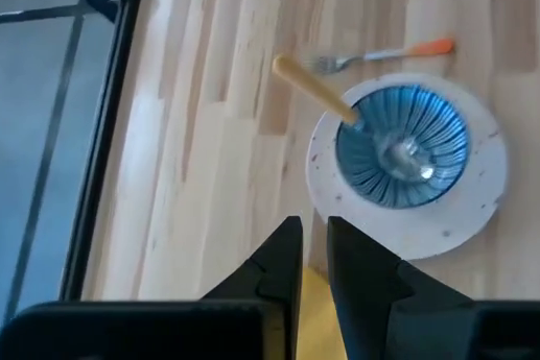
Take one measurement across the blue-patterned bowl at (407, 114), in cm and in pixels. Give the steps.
Physical span ≈ 12.3 cm
Edges: (369, 200), (436, 94)
Span in pixels = √((436 - 369)² + (200 - 94)²) = 125 px
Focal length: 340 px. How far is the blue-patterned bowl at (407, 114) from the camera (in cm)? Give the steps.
Depth = focal length · physical span / span in pixels = 340 · 12.3 / 125 = 33.5 cm
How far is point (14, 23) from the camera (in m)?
2.098
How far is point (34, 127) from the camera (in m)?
1.871
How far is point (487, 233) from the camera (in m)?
0.335
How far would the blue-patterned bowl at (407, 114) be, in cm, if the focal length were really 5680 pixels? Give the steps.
Depth = focal length · physical span / span in pixels = 5680 · 12.3 / 125 = 558.9 cm
